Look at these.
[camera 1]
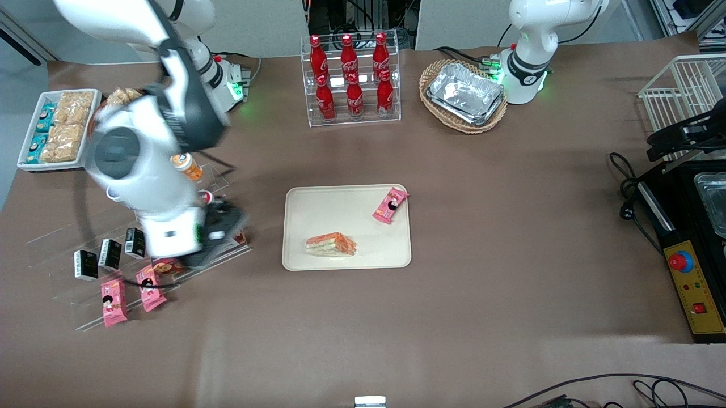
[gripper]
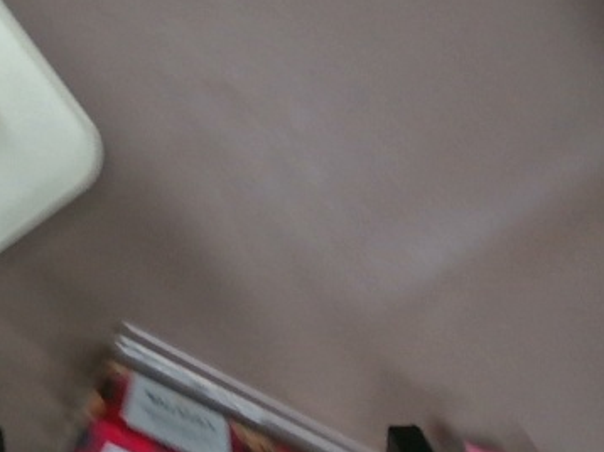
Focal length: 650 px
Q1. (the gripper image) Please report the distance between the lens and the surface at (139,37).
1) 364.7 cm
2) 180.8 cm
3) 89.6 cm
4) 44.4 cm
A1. 4

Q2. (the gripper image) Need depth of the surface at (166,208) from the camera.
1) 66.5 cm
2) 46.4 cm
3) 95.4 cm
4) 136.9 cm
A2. 2

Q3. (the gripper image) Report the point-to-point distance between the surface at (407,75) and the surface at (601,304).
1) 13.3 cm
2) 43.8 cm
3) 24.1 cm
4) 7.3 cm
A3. 3

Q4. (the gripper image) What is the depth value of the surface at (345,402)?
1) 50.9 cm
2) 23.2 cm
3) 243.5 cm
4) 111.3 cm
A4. 1

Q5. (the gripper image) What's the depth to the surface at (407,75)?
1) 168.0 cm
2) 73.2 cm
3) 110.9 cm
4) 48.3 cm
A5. 4

